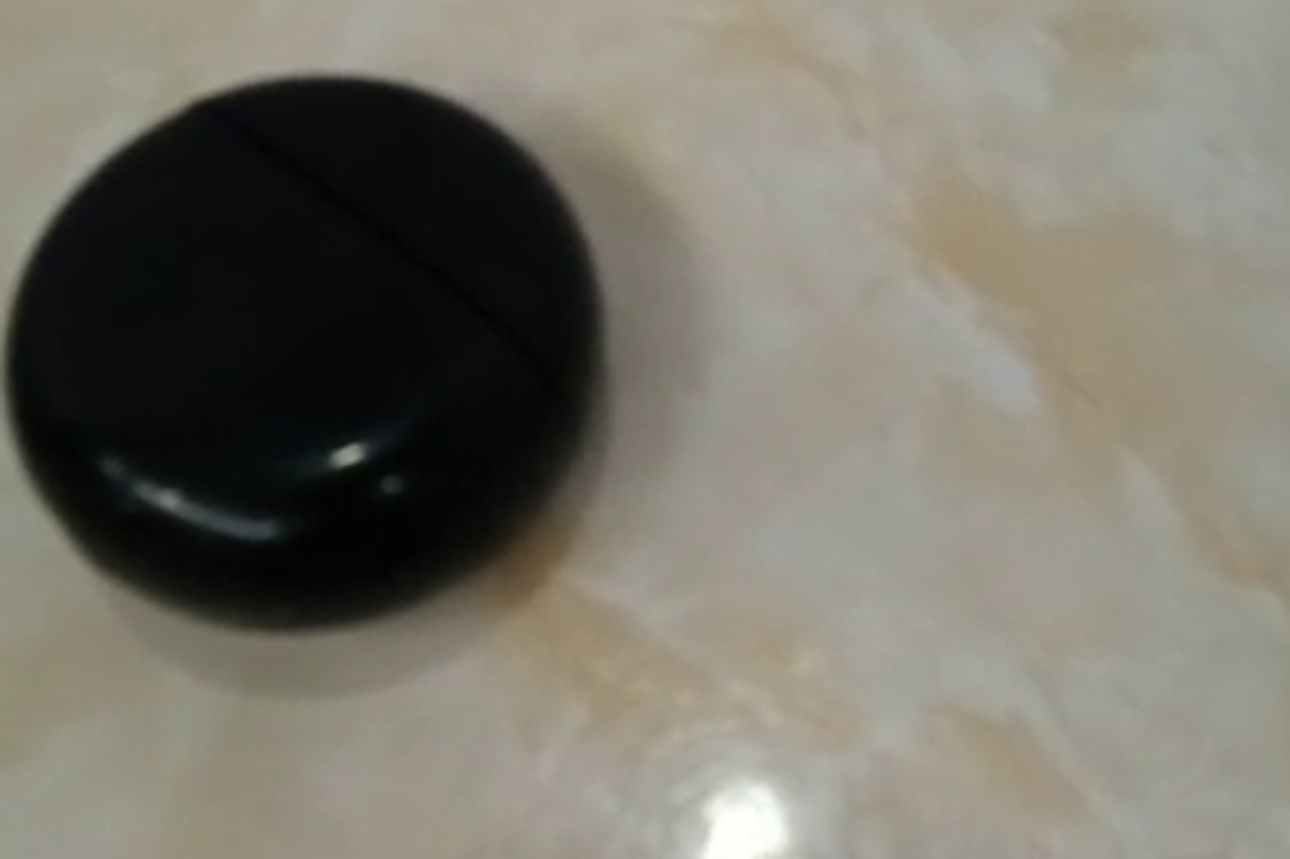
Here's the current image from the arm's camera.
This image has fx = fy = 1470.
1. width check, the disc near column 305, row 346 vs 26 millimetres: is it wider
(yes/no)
yes
